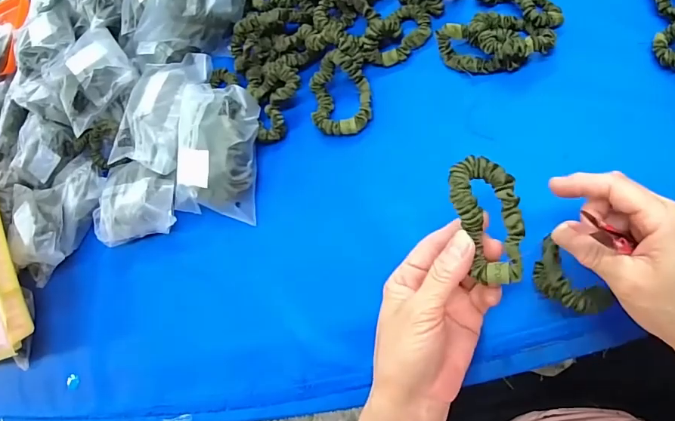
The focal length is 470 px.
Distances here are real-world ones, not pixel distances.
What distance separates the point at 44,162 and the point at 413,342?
1.672ft

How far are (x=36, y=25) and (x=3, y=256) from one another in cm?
30.4

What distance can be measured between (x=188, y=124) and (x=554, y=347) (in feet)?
1.239

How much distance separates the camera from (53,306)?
0.564m

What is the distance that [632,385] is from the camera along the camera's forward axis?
0.417 meters

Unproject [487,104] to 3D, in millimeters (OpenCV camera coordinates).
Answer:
(122, -89, 365)

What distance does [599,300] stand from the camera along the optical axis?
27.1cm

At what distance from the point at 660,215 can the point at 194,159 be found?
0.379 metres

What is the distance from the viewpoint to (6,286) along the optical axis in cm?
47.4

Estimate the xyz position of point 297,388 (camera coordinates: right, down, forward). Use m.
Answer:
(-0.038, 0.155, 0.386)

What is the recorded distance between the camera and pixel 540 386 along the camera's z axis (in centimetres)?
48.3

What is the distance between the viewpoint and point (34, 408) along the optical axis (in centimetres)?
58.0

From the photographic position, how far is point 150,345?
0.458 metres

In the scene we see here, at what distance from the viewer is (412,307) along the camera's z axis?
265 mm

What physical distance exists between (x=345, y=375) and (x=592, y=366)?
325 mm

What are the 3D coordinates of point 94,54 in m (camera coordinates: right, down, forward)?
(-0.290, -0.183, 0.471)

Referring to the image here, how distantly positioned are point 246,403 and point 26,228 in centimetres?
36.0

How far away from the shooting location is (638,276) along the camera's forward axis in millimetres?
213
